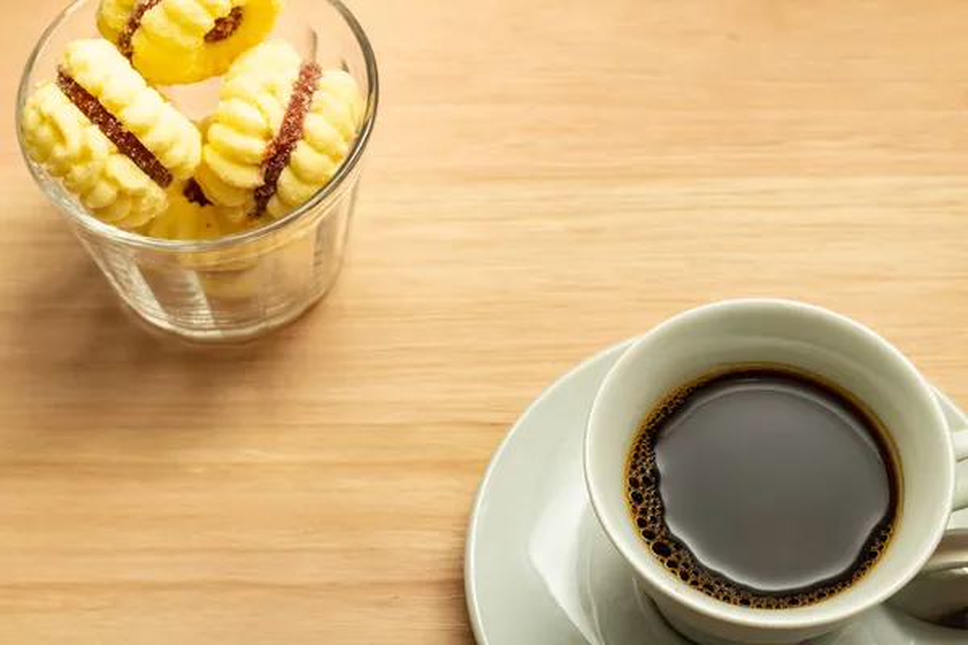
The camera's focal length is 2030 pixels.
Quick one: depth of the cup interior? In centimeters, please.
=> That's 48.4 centimetres.
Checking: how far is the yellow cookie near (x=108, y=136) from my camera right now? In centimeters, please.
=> Estimated at 49.4 centimetres.
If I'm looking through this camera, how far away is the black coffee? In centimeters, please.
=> Roughly 49.0 centimetres.
